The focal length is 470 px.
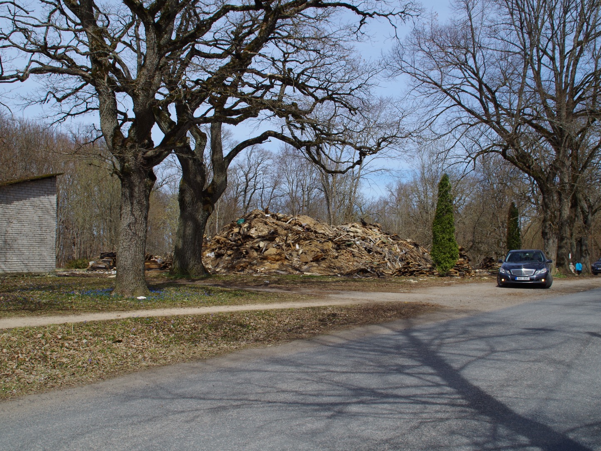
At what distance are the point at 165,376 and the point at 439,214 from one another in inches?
895

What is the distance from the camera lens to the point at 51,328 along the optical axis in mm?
7842

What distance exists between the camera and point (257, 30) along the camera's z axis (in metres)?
14.2

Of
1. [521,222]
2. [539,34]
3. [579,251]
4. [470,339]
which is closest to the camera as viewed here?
[470,339]

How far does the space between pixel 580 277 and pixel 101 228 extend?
36.7 m

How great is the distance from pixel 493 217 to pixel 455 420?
140ft

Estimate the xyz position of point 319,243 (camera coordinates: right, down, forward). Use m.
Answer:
(1.13, 1.05, 27.04)

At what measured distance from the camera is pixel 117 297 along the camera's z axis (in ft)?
39.7

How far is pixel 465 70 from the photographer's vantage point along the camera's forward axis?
26112mm

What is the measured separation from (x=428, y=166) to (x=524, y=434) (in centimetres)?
4532

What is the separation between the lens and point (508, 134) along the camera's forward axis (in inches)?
968

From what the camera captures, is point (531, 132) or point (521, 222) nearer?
point (531, 132)

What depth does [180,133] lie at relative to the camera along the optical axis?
12625 millimetres

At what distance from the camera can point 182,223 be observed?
20.3 metres

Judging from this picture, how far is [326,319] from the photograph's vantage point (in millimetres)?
10697

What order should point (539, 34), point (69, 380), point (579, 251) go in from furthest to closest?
point (579, 251) > point (539, 34) > point (69, 380)

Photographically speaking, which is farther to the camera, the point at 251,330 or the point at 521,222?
the point at 521,222

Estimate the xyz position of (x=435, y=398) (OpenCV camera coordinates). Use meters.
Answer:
(1.42, 1.82, 4.89)

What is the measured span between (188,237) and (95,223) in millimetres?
24007

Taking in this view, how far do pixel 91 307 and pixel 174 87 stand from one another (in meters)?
6.66

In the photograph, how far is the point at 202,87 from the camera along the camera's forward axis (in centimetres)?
1248

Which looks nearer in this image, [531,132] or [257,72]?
[257,72]

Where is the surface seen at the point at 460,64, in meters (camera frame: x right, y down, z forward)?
(8.90, -8.96, 25.85)
